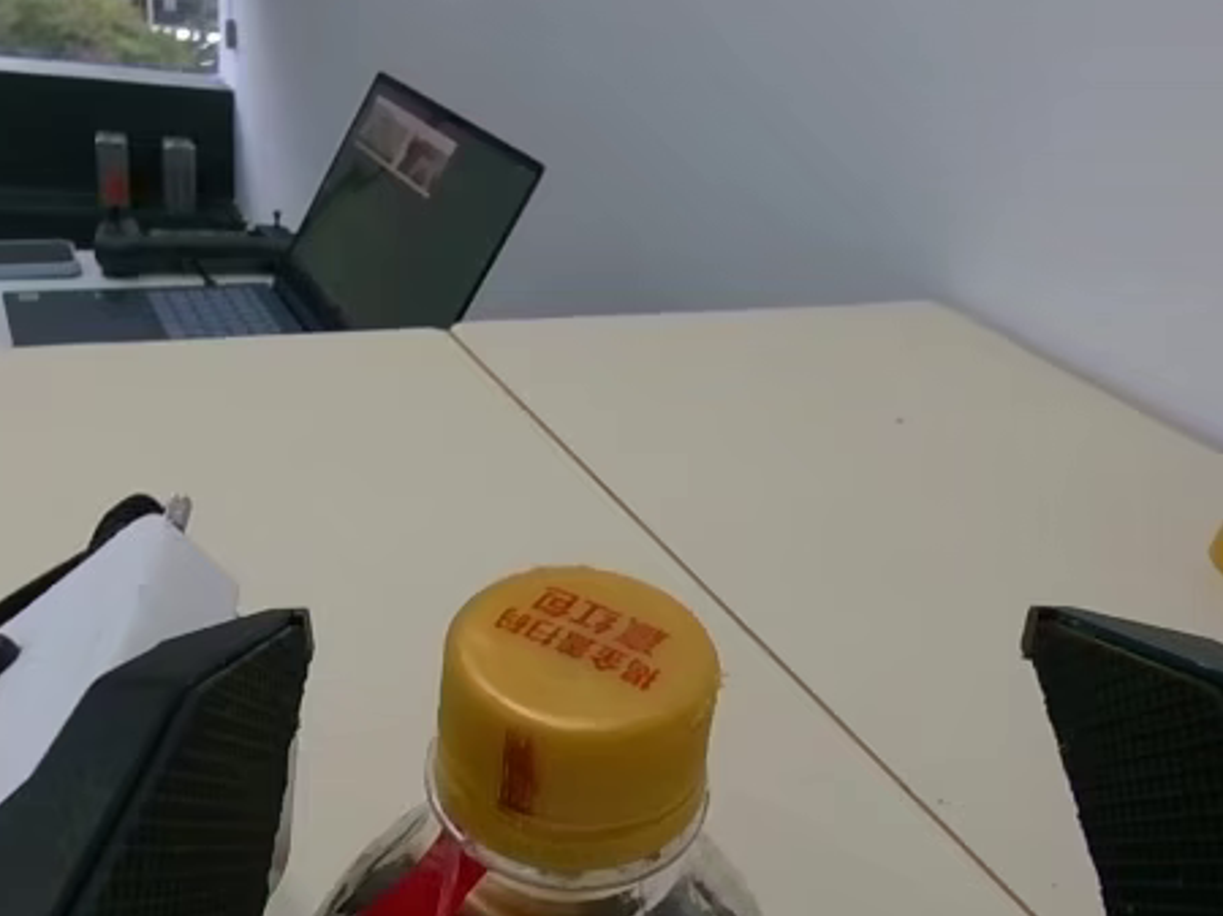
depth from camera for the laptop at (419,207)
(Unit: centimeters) Looks like 91.1 centimeters.
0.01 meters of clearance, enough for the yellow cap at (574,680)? No.
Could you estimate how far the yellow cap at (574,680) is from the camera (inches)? The depth is 3.9 inches.
